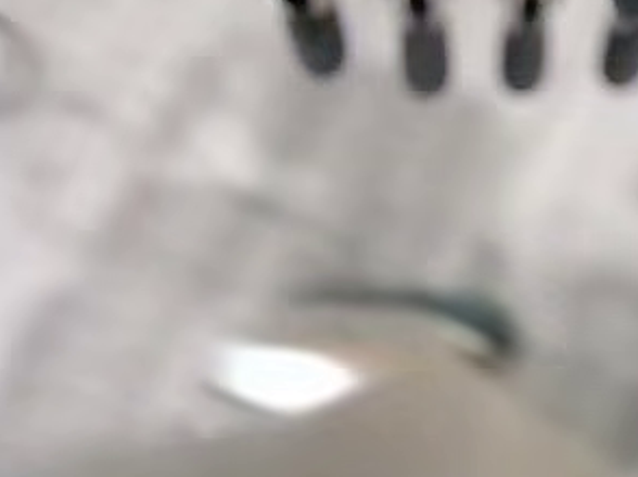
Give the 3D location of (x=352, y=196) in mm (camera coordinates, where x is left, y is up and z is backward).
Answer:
(-28, 32, -508)

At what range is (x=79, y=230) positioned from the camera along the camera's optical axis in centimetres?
51.1

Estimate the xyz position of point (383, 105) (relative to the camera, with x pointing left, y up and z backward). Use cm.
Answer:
(-5.1, 10.5, -51.3)

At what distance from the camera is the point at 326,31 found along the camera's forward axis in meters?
0.197

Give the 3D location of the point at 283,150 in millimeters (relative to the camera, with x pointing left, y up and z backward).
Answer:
(25, 67, -511)

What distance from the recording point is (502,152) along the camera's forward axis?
510 millimetres

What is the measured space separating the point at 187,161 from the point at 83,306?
0.410ft

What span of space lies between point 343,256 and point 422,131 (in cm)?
11.7

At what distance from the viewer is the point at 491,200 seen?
50.7cm

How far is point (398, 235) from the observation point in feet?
1.657

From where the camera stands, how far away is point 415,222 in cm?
50.6

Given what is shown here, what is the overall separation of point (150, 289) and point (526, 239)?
285mm

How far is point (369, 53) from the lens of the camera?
0.516 m

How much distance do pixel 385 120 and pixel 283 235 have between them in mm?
119

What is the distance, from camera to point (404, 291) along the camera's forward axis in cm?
50.2

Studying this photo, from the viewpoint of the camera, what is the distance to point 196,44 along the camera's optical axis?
1.703 feet

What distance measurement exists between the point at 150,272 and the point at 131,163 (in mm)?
81

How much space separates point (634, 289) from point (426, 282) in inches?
6.84
